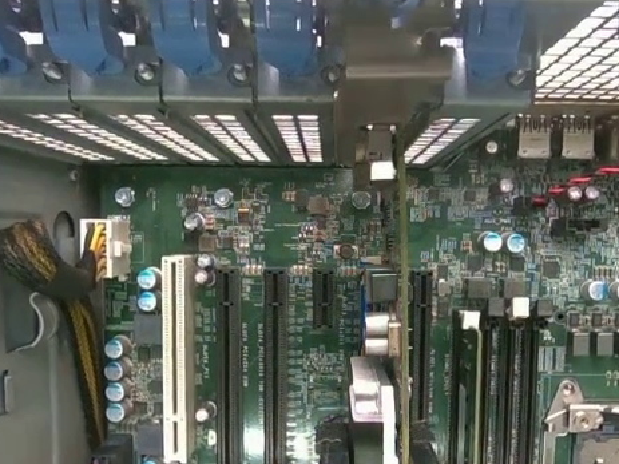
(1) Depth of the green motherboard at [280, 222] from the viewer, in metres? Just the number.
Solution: 0.228
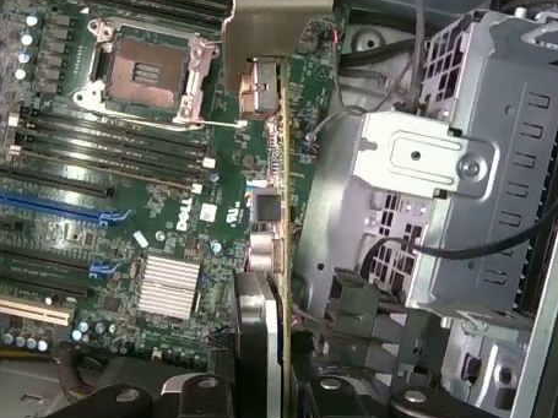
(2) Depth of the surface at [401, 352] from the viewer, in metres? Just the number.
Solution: 0.318
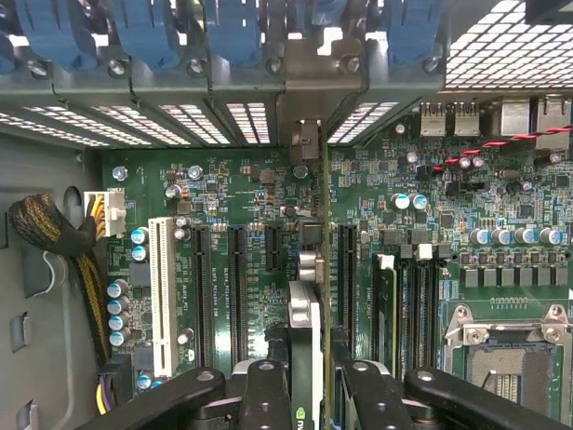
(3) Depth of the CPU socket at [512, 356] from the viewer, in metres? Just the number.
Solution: 0.211
